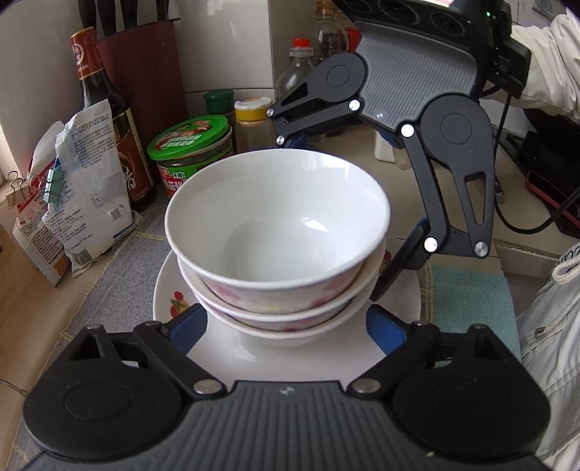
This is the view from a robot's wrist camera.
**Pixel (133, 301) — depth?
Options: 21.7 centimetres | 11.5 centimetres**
21.7 centimetres

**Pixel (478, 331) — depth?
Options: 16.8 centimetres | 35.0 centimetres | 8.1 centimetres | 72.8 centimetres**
8.1 centimetres

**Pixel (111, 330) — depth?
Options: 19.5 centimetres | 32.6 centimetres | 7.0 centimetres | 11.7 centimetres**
19.5 centimetres

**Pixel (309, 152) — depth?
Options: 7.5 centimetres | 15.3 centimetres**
15.3 centimetres

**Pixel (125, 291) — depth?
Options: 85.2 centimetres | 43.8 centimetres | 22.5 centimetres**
22.5 centimetres

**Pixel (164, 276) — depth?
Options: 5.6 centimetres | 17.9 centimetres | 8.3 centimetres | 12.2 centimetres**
17.9 centimetres

